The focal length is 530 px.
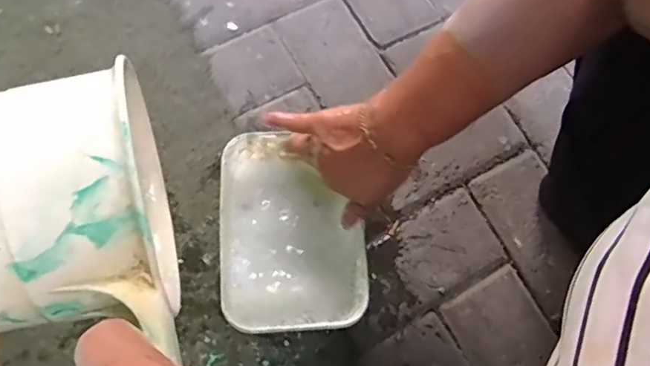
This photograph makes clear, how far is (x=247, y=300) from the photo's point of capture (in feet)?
1.792

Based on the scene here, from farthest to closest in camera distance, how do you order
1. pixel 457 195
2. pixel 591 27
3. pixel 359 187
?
pixel 457 195 → pixel 359 187 → pixel 591 27

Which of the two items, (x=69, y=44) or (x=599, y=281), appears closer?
(x=599, y=281)

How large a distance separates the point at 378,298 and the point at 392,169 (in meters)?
0.209

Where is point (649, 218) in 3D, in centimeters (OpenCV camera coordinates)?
(14.5, 1.6, 23.0)

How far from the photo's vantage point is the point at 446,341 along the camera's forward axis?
1.928 ft

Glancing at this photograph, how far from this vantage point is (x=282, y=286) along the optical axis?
1.815 feet

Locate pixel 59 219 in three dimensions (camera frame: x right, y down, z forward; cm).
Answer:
(-11.7, 1.6, 24.3)

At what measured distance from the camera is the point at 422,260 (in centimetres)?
61.1

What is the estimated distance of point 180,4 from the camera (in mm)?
710

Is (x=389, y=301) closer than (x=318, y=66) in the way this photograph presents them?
Yes

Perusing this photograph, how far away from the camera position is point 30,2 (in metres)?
0.706

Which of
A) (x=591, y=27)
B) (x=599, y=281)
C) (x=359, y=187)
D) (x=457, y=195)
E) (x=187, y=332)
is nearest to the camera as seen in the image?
(x=599, y=281)

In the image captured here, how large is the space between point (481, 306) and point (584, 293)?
367 millimetres

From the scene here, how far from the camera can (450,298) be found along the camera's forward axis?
1.992ft

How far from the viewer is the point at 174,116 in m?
0.649

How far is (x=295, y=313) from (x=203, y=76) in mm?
322

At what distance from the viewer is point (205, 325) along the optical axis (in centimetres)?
57.7

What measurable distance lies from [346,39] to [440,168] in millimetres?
211

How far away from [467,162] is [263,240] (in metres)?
0.270

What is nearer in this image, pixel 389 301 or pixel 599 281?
pixel 599 281

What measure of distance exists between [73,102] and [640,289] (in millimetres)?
269

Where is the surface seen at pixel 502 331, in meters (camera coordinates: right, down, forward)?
(0.199, 0.166, 0.589)
